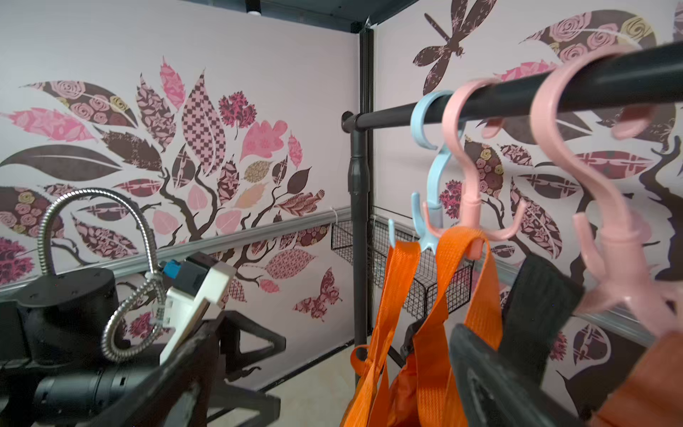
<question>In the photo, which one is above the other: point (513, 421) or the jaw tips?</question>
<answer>the jaw tips</answer>
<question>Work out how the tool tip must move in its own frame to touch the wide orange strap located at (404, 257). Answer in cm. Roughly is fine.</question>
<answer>right 6 cm / down 4 cm / forward 10 cm</answer>
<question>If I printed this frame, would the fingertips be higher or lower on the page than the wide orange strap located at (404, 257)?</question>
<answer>lower</answer>
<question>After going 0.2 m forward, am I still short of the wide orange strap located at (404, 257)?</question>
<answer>no</answer>
